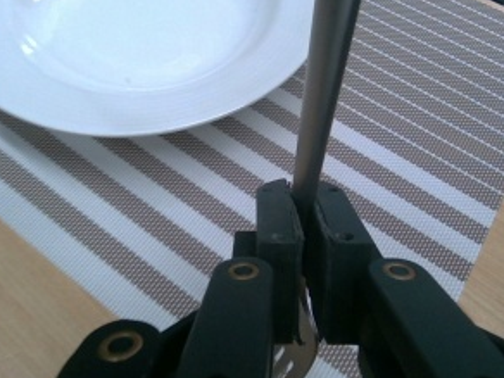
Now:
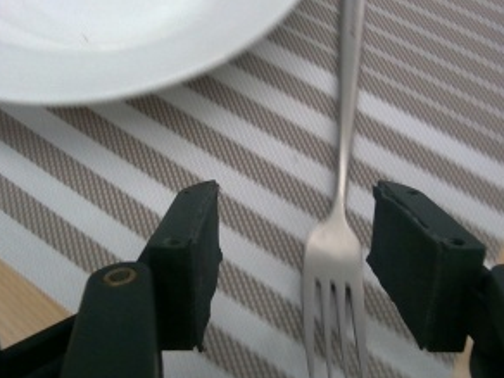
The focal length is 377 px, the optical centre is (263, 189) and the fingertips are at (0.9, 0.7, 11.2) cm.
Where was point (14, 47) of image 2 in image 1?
[74, 88]
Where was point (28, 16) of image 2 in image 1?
[82, 61]
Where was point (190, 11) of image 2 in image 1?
[217, 61]
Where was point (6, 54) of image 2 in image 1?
[68, 94]
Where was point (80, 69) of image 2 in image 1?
[128, 109]
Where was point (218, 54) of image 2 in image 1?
[241, 101]
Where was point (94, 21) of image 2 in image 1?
[136, 67]
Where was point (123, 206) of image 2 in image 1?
[153, 219]
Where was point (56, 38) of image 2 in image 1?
[104, 80]
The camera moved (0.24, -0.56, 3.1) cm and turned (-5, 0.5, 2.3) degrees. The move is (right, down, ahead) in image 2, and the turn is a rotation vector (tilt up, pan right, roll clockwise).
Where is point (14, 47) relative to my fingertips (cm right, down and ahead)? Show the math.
In image 1: (74, 88)
Lens distortion: small
Without the rotation = (74, 88) rotated by (5, -0.5, -2.3) degrees = (60, 59)
Parallax in x = 60 - 14 = 46 px
Pixels from centre = 60 - 263 = -203 px
Depth = (focal length * move right - pixels from centre * move ahead) / parallax = (377 * 0.24 - (-203) * 3.1) / 46 = (90.48 - (-629.3)) / 46 = 719.78 / 46 = 15.6 cm
Right of the camera: about -10.4 cm
Down from the camera: about -6.0 cm
Offset = (right, down, depth) - fingertips = (-10.4, -6.0, 15.6) - (0.9, 0.7, 11.2) = (-11.3, -6.7, 4.4) cm
If I closed now, would that point be between the fingertips? no
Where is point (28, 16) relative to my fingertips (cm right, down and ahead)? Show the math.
In image 1: (82, 61)
Lens distortion: small
Without the rotation = (82, 61) rotated by (5, -0.5, -2.3) degrees = (66, 30)
Parallax in x = 66 - 28 = 38 px
Pixels from centre = 66 - 263 = -197 px
Depth = (focal length * move right - pixels from centre * move ahead) / parallax = (377 * 0.24 - (-197) * 3.1) / 38 = (90.48 - (-610.7)) / 38 = 701.18 / 38 = 18.5 cm
Right of the camera: about -11.7 cm
Down from the camera: about -8.6 cm
Offset = (right, down, depth) - fingertips = (-11.7, -8.6, 18.5) - (0.9, 0.7, 11.2) = (-12.6, -9.3, 7.3) cm
If I closed now, would that point be between the fingertips? no
